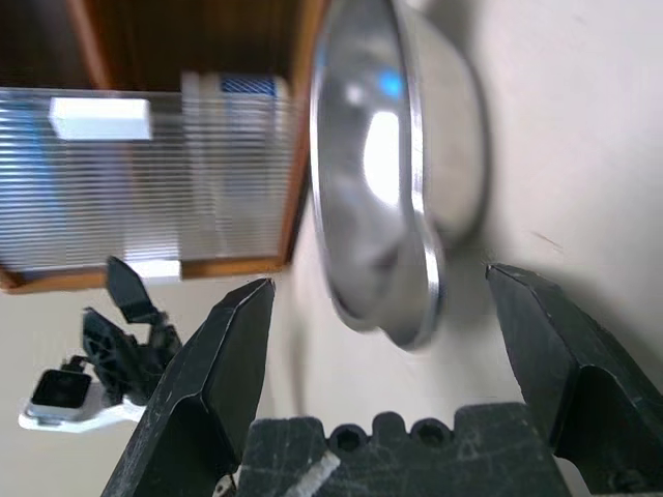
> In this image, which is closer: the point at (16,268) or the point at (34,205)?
The point at (34,205)
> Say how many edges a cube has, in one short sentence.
A cube has twelve edges.
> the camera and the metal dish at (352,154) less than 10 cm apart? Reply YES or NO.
NO
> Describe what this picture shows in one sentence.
A shiny metal dish sits on a pale surface in front of a black gripper, with a wood-framed ribbed panel and another black gripper in the background.
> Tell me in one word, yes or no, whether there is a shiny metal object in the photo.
Yes
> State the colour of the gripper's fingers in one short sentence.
The gripper's fingers are black.
